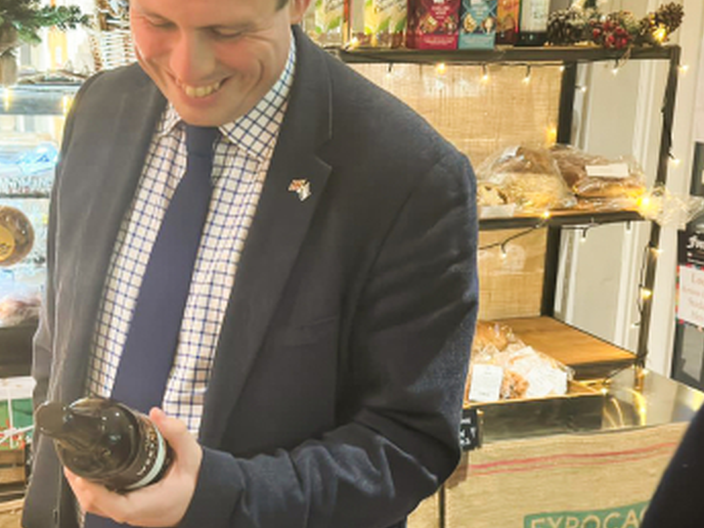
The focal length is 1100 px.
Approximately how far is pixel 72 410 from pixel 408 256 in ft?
1.47

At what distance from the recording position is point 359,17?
240 cm

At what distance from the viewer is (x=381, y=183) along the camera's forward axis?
1289 mm

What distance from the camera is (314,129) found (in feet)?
4.27

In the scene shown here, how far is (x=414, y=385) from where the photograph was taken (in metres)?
1.27

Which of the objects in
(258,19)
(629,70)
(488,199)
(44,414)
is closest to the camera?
(44,414)

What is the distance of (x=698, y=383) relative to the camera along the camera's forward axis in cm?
436

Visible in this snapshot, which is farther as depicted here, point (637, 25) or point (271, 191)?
point (637, 25)

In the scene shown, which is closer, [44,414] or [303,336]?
[44,414]

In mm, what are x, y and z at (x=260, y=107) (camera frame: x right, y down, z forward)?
(-110, -186, 1323)

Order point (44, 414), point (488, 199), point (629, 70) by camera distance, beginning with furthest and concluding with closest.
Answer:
1. point (629, 70)
2. point (488, 199)
3. point (44, 414)

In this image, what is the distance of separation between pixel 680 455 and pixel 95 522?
2.30 ft

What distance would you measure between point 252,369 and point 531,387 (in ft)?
4.49

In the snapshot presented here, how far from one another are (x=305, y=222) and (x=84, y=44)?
3.93ft

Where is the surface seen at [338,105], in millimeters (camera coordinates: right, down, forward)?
(-18, -191, 1351)

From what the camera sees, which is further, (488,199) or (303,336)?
(488,199)

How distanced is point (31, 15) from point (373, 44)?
0.72 meters

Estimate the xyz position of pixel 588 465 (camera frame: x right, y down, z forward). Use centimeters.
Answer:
(53, 45, 249)

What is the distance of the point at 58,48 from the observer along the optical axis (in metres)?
2.75

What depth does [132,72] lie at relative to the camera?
148 cm

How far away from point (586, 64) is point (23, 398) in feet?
5.34

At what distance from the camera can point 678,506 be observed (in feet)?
4.11

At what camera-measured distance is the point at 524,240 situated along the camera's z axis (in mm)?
2884
